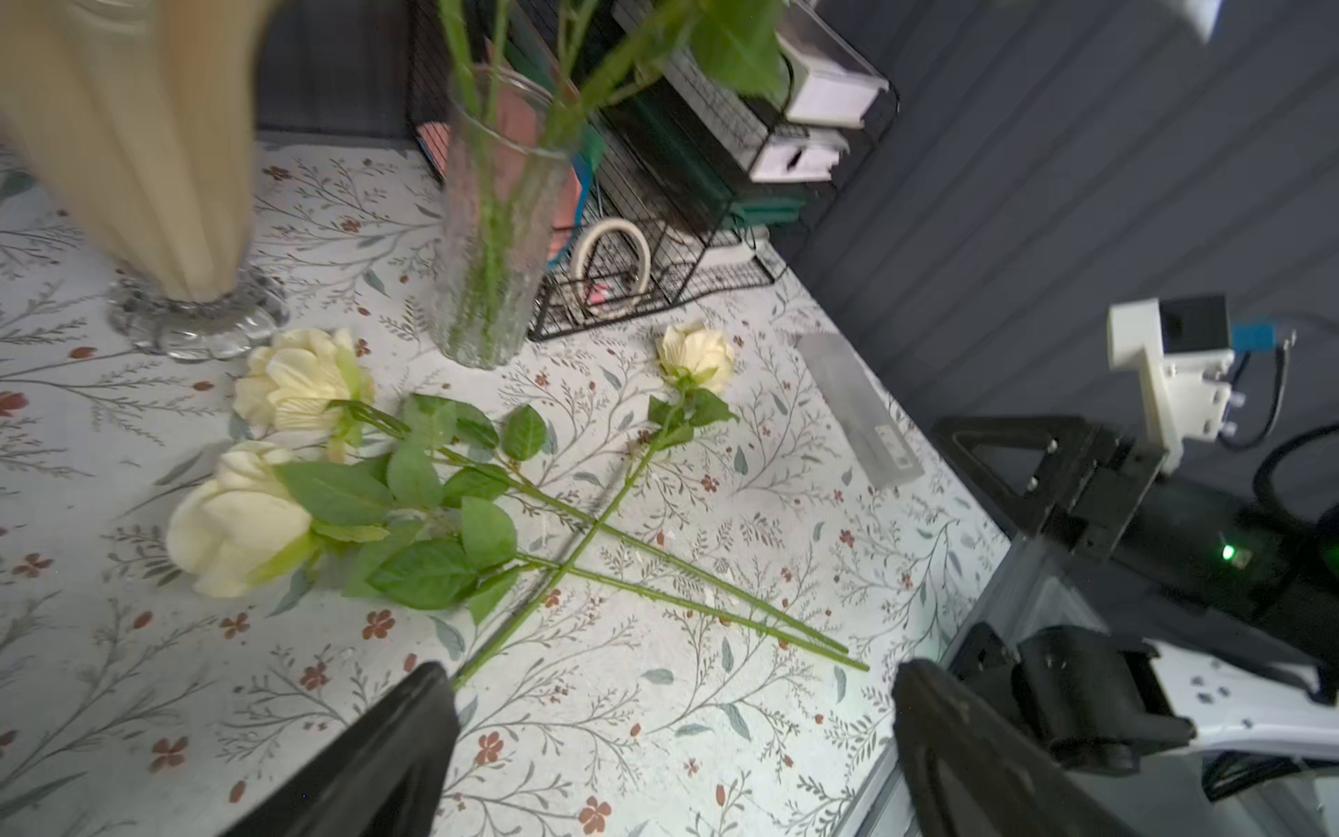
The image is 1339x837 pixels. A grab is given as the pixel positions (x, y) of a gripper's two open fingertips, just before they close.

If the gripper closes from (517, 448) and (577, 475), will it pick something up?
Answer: No

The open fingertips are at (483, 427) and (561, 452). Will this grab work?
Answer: Yes

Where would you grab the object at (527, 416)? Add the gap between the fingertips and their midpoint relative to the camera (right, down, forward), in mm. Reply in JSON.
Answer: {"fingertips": [[492, 426], [554, 449]], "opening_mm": 51, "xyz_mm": [-117, 15, 382]}

